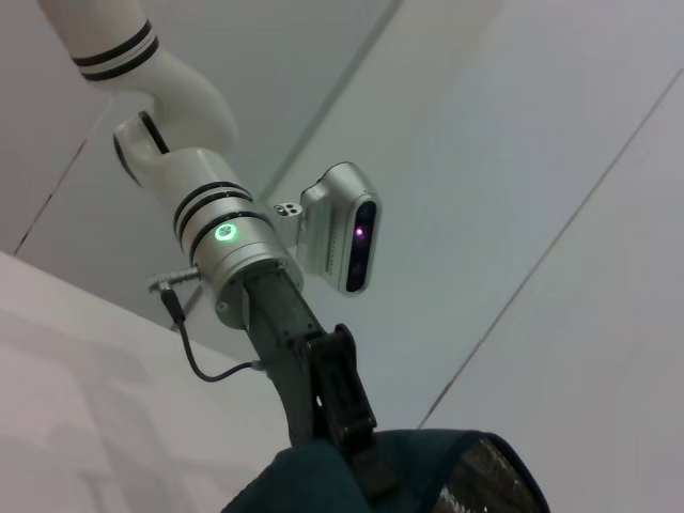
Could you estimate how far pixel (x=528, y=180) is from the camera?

Maybe 75.7 centimetres.

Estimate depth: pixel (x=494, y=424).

Close to 64.9 centimetres.

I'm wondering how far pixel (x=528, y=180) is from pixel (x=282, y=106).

Best guess: 77.7 centimetres.

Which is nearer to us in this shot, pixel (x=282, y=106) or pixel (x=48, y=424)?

I'd say pixel (x=48, y=424).

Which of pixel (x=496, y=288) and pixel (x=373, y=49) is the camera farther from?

pixel (x=373, y=49)

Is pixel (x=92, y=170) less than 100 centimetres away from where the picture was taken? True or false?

false

